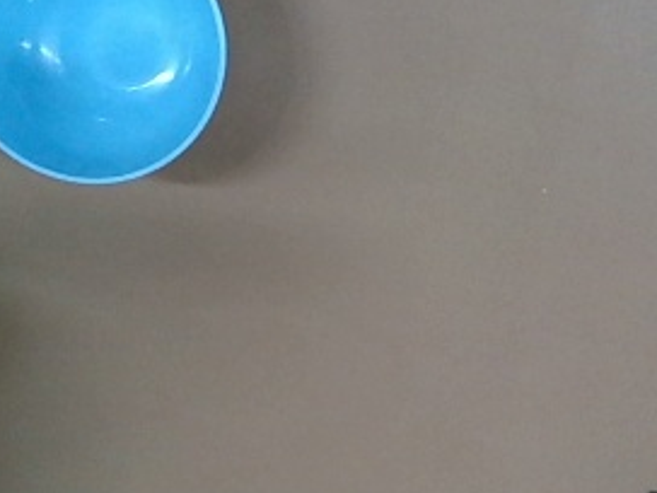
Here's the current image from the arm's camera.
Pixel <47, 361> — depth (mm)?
568 mm
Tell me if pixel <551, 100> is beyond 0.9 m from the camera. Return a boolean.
false
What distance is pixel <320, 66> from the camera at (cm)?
50.1 cm
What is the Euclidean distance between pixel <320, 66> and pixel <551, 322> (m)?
0.194 m
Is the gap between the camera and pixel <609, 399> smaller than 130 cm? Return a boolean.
true
